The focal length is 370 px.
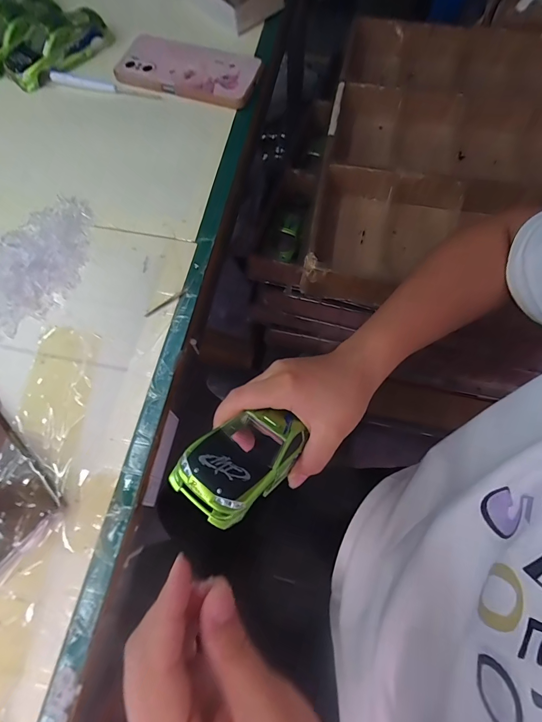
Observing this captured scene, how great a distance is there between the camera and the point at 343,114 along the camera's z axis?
1.596 feet

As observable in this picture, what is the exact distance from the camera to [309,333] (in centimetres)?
56.5

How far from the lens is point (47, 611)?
243 millimetres

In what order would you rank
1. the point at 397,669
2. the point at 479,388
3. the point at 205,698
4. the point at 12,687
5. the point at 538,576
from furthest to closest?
the point at 479,388, the point at 397,669, the point at 12,687, the point at 538,576, the point at 205,698

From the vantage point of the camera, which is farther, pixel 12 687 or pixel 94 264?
pixel 94 264

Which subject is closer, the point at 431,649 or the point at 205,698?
the point at 205,698

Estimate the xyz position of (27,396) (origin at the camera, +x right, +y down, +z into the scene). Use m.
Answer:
(-0.198, 0.029, 0.297)

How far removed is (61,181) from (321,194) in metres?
0.28

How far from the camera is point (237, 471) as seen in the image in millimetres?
217

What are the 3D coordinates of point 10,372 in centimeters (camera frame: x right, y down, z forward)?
(-21.6, 1.0, 30.3)

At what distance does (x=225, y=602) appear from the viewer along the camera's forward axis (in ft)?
0.53

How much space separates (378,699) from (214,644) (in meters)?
0.26

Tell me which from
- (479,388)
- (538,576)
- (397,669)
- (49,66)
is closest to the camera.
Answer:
(538,576)

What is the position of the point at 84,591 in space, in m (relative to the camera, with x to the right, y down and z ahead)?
(-0.125, 0.155, 0.246)

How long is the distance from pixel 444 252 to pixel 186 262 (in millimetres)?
234

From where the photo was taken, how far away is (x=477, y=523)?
26.6 cm

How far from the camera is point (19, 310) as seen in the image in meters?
0.32

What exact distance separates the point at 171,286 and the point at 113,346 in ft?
0.24

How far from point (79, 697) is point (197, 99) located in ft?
1.73

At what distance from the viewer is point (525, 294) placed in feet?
0.93

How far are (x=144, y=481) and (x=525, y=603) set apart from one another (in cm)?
25.3

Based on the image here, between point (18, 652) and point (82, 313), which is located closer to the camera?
point (18, 652)

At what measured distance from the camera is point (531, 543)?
220mm
